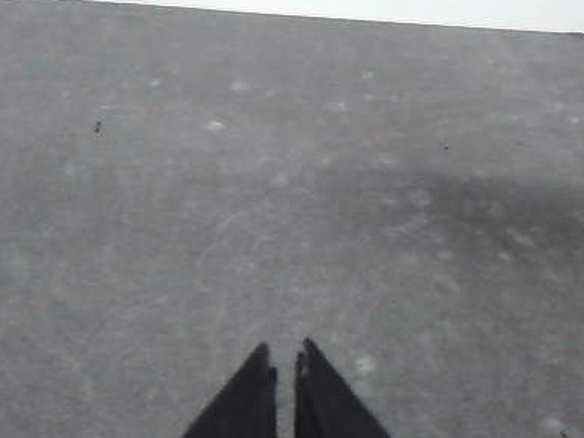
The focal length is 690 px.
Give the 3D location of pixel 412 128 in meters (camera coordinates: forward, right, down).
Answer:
(0.508, 0.089, -0.066)

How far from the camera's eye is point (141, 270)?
1.112 feet

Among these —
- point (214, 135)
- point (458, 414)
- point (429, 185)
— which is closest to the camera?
point (458, 414)

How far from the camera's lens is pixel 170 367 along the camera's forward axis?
0.287 metres

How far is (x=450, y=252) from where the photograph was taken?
37.8cm

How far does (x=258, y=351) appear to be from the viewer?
135 millimetres

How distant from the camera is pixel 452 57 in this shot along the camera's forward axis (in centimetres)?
65.4

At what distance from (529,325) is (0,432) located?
23.3 centimetres

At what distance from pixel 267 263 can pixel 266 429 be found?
0.841 ft

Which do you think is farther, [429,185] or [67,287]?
[429,185]

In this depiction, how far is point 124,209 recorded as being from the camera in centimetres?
38.1

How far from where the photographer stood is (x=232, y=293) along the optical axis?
330 millimetres

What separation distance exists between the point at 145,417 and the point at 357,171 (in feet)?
0.760

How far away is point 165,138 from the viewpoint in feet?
1.506

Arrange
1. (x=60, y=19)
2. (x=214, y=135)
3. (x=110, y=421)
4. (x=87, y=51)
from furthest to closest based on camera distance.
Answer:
(x=60, y=19) > (x=87, y=51) > (x=214, y=135) > (x=110, y=421)

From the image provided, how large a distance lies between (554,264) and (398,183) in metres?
0.106

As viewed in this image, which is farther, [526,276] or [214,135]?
[214,135]

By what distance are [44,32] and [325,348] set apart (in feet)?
1.446

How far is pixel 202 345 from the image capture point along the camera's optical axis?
299mm

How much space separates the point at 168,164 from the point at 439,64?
31.3 centimetres

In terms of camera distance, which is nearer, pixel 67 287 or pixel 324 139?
pixel 67 287

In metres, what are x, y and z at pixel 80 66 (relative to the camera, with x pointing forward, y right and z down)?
(0.551, -0.170, -0.122)

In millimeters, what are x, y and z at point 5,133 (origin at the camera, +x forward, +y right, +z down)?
(444, -184, -55)
